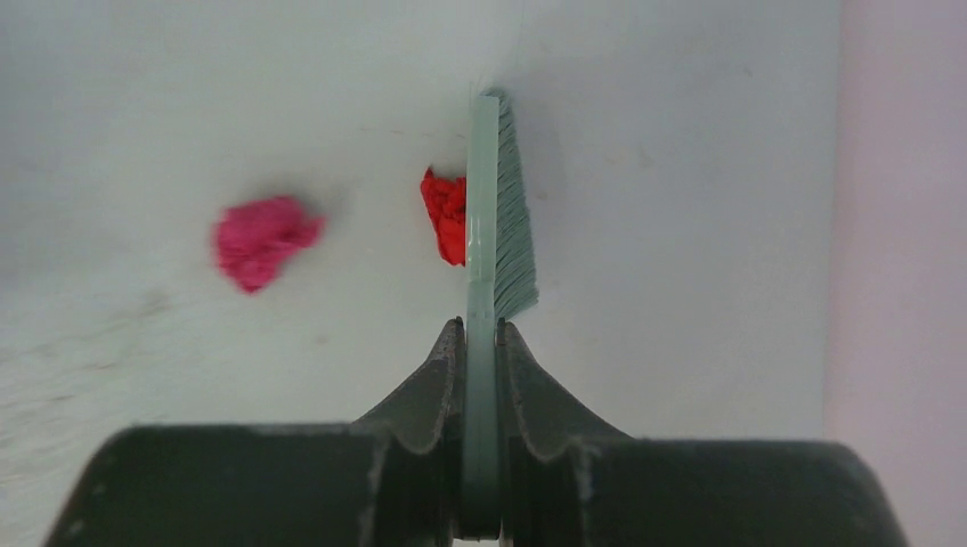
I'm wondering whether the red scrap at pixel x=267, y=228 is less wide than 0.06 meters. Answer yes or no. yes
how long the red scrap at pixel x=267, y=228 is? A rough figure will do. Answer in a sentence. Judging from the image, the red scrap at pixel x=267, y=228 is about 0.04 meters long.
